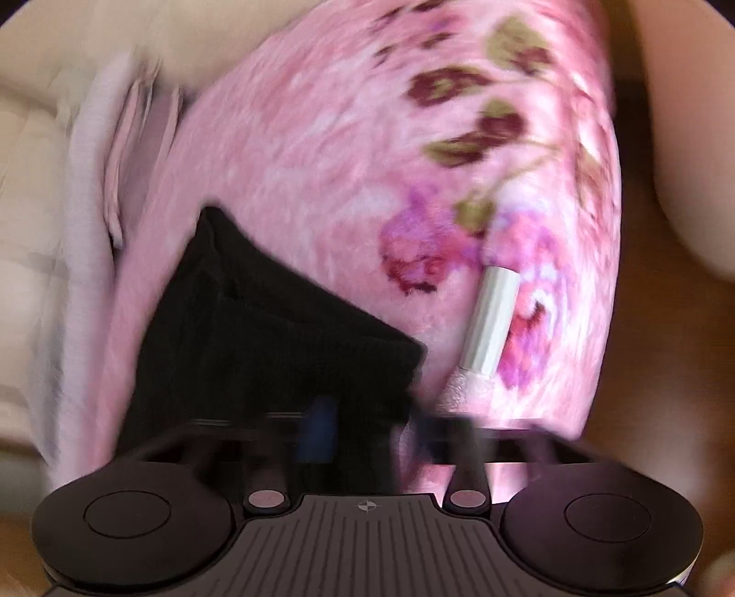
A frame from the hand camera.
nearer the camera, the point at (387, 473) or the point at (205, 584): the point at (205, 584)
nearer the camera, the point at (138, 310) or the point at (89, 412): the point at (138, 310)
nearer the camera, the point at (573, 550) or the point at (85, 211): the point at (573, 550)
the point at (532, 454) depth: 72 mm
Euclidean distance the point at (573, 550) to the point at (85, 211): 953 mm
